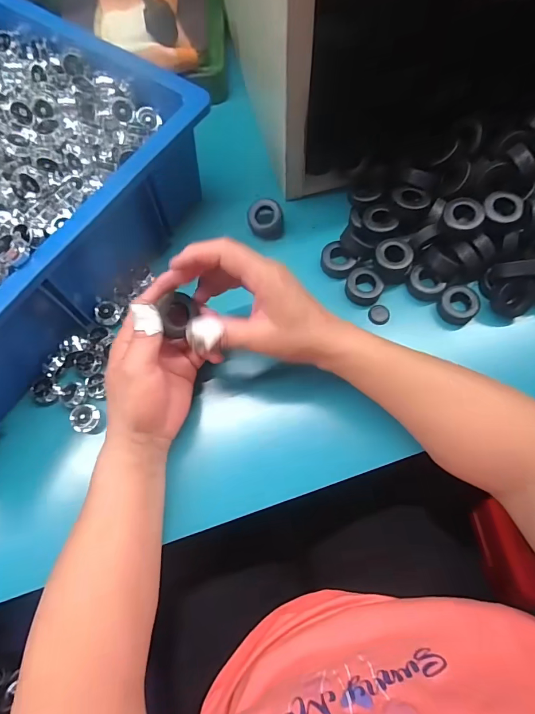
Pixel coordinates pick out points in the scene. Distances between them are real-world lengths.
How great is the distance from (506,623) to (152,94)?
549mm

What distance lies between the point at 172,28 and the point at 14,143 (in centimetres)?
24.1

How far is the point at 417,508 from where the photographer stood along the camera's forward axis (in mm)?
465

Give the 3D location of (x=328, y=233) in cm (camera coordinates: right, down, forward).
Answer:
(6.8, -13.6, 43.8)

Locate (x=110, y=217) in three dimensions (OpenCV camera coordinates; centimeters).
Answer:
(-13.5, -12.0, 34.0)

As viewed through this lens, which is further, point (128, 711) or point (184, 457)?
point (184, 457)

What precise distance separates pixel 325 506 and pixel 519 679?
0.331 meters

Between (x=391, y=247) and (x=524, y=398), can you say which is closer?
(x=524, y=398)

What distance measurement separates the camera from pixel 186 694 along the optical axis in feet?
1.467

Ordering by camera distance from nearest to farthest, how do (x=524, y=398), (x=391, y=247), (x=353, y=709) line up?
(x=353, y=709) → (x=524, y=398) → (x=391, y=247)

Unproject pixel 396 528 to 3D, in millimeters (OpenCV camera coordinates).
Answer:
(164, 218, 479)

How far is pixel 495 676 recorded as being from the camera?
0.725 feet

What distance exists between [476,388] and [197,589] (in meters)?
0.443

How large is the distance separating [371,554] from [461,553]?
111 millimetres

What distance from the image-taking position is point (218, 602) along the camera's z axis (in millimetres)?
509

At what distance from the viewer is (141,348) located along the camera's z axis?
294 mm

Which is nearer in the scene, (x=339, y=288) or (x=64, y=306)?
(x=64, y=306)

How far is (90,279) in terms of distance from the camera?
0.364m

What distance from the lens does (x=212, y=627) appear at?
0.492 meters

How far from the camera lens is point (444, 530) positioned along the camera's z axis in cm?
44.4

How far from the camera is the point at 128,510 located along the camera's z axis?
11.35 inches

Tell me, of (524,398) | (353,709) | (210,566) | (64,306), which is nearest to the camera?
(353,709)

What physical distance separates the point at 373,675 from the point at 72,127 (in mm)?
531
